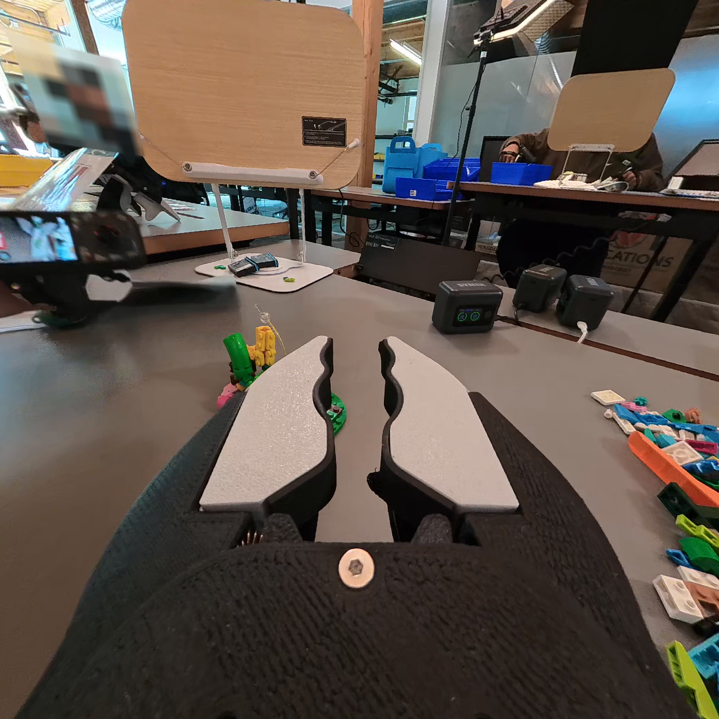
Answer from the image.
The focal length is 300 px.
Distance of the surface at (x=612, y=380) from the lens? Give it in inches. A rough figure will do.
13
Measure the surface at (x=166, y=249) to the surface at (x=106, y=182), straight line. Give it in inches. A rough figure will do.
8
i need the depth for the orange separator at pixel (x=669, y=469)
Give it in inches. A rough figure will do.
8
Camera-to-partly built lego model at pixel (x=249, y=361) range? Give it in inches. A rough figure will do.
10
From where the camera sits, does the surface at (x=609, y=444) lie nearer than the surface at (x=460, y=11)?
Yes
So how far away from us is the surface at (x=530, y=61) in this picture? Give it in inches. A rough figure will do.
109
Looking at this photo, what's the depth of the surface at (x=166, y=249)? Give it in inches. A rough figure will do.
24
